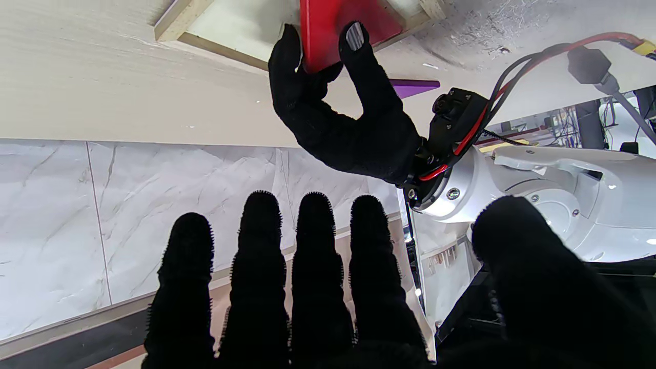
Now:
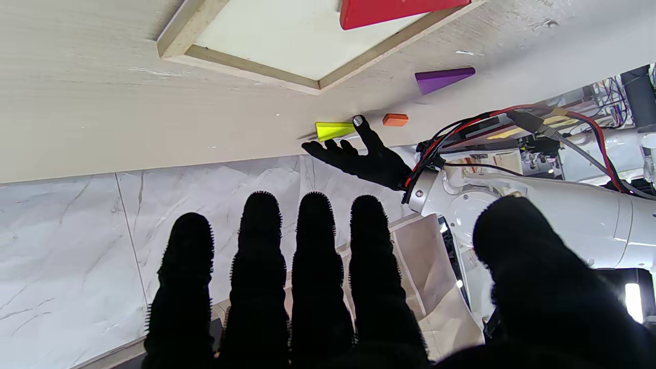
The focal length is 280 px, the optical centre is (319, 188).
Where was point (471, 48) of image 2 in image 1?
[436, 62]
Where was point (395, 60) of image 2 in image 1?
hidden
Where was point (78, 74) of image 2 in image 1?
[73, 33]
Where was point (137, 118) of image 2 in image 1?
[121, 85]
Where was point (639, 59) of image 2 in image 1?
[583, 94]
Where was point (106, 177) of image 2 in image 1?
[77, 145]
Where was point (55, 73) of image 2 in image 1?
[51, 28]
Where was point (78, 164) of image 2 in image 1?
[52, 127]
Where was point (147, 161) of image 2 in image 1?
[123, 133]
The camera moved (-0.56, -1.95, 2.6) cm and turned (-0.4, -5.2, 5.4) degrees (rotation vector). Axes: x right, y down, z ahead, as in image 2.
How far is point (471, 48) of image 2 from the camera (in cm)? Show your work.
Same point in image 1: (436, 62)
Lens distortion: small
Without the rotation = (436, 62) rotated by (0.4, 5.2, -5.4) degrees = (454, 42)
Disparity in x = 454 - 471 = -17 px
Pixels from centre = 454 - 319 = 135 px
Depth = (focal length × move right - pixels from centre × move ahead) / disparity = (280 × (-0.56) - 135 × 2.6) / (-17) = (-156.8 - 351) / (-17) = -507.8 / (-17) = 29.9 cm
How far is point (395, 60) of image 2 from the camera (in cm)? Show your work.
Same point in image 1: hidden, so can't triangulate
Estimated depth ≈ 28.5 cm
